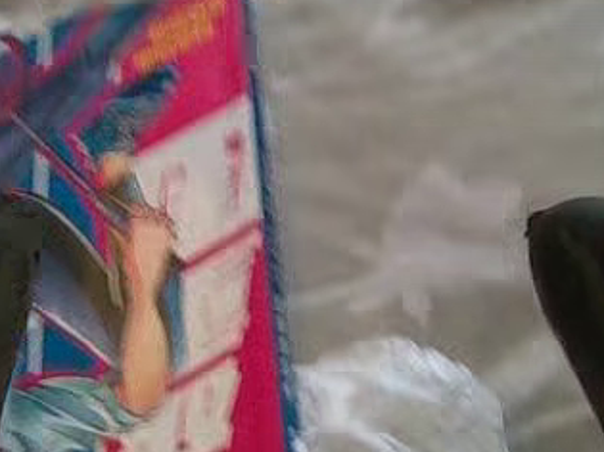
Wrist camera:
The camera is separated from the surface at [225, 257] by 9 in.
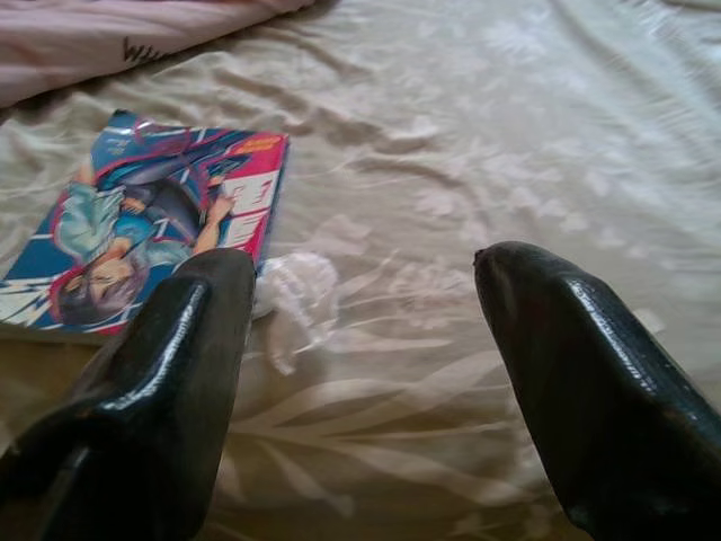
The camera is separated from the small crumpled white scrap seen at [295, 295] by 11 in.
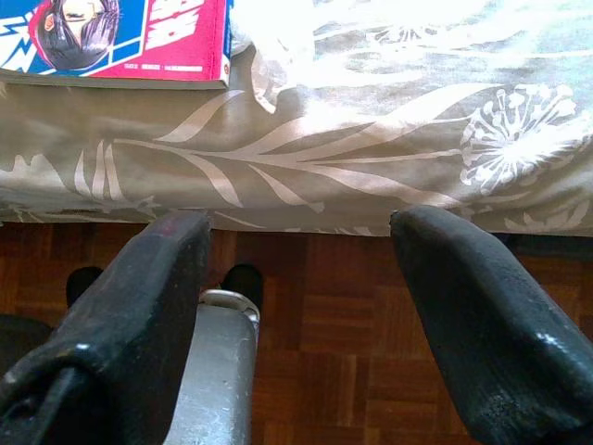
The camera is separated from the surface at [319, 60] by 10 in.
